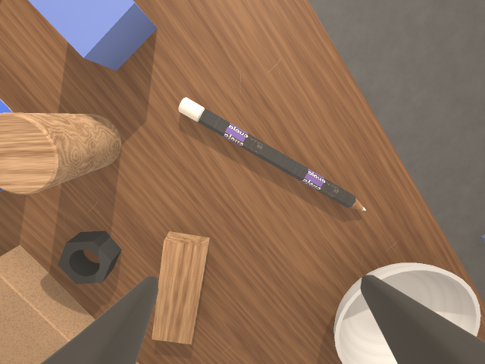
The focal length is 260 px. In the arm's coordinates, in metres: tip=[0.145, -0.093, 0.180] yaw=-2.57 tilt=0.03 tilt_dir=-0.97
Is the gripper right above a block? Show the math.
Block: pixel (179, 287)
Where the gripper would land: (249, 207)
Gap right in the image ~ -0.050 m
Gap up in the image ~ -0.056 m
Image right, in the arm's axes = (cos(yaw), sin(yaw)) = (cos(-2.57), sin(-2.57)) = (-0.841, -0.541)
Image up, in the arm's axes = (-sin(yaw), cos(yaw)) = (0.541, -0.841)
Move = gap right * image right + gap up * image up = -0.050 * (-0.841, -0.541) + (-0.056) * (0.541, -0.841) = (0.012, 0.074) m
Target = tip + move = (0.145, -0.093) + (0.012, 0.074) = (0.157, -0.019) m
Length of the move = sqrt(0.012**2 + 0.074**2) = 0.075 m
Lined up (within 0.02 m)? 0.075 >= 0.02, so no
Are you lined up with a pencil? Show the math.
Pencil: pixel (267, 153)
Where the gripper would land: (249, 207)
Gap right in the image ~ 0.012 m
Gap up in the image ~ 0.040 m
Image right, in the arm's axes = (cos(yaw), sin(yaw)) = (cos(-2.57), sin(-2.57)) = (-0.841, -0.541)
Image up, in the arm's axes = (-sin(yaw), cos(yaw)) = (0.541, -0.841)
Move = gap right * image right + gap up * image up = 0.012 * (-0.841, -0.541) + 0.040 * (0.541, -0.841) = (0.012, -0.040) m
Target = tip + move = (0.145, -0.093) + (0.012, -0.040) = (0.157, -0.133) m
Length of the move = sqrt(0.012**2 + (-0.040)**2) = 0.042 m
Lined up (within 0.02 m)? 0.042 >= 0.02, so no
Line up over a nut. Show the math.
Nut: pixel (84, 265)
Where the gripper would land: (249, 207)
Gap right in the image ~ -0.121 m
Gap up in the image ~ -0.042 m
Image right, in the arm's axes = (cos(yaw), sin(yaw)) = (cos(-2.57), sin(-2.57)) = (-0.841, -0.541)
Image up, in the arm's axes = (-sin(yaw), cos(yaw)) = (0.541, -0.841)
Move = gap right * image right + gap up * image up = -0.121 * (-0.841, -0.541) + (-0.042) * (0.541, -0.841) = (0.079, 0.101) m
Target = tip + move = (0.145, -0.093) + (0.079, 0.101) = (0.224, 0.008) m
Length of the move = sqrt(0.079**2 + 0.101**2) = 0.128 m
Lined up to begin with (within 0.02 m)? 0.128 >= 0.02, so no
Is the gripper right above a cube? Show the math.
Cube: pixel (99, 27)
Where the gripper would land: (249, 207)
Gap right in the image ~ -0.076 m
Gap up in the image ~ 0.106 m
Image right, in the arm's axes = (cos(yaw), sin(yaw)) = (cos(-2.57), sin(-2.57)) = (-0.841, -0.541)
Image up, in the arm's axes = (-sin(yaw), cos(yaw)) = (0.541, -0.841)
Move = gap right * image right + gap up * image up = -0.076 * (-0.841, -0.541) + 0.106 * (0.541, -0.841) = (0.121, -0.048) m
Target = tip + move = (0.145, -0.093) + (0.121, -0.048) = (0.266, -0.141) m
Length of the move = sqrt(0.121**2 + (-0.048)**2) = 0.130 m
Lined up (within 0.02 m)? 0.130 >= 0.02, so no
